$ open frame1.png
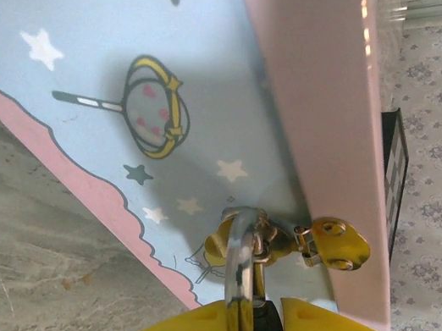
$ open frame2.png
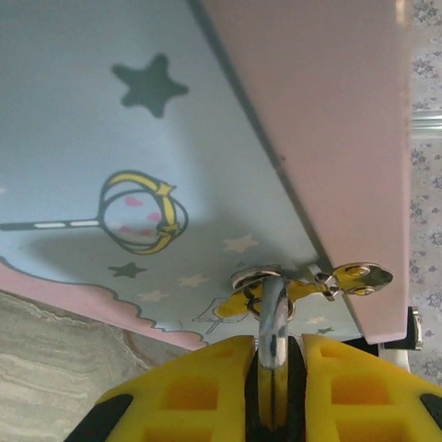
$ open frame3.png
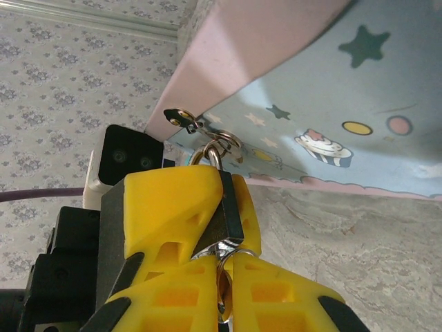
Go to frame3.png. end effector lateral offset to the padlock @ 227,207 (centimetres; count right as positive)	0.1
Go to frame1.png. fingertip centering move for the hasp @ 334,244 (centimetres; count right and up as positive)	(2.1, 2.4)
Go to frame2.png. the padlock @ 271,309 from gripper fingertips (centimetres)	2.6
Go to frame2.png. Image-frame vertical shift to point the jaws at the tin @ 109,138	up
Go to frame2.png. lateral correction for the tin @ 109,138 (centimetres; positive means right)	-2.1
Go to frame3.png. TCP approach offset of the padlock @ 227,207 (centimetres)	0.9
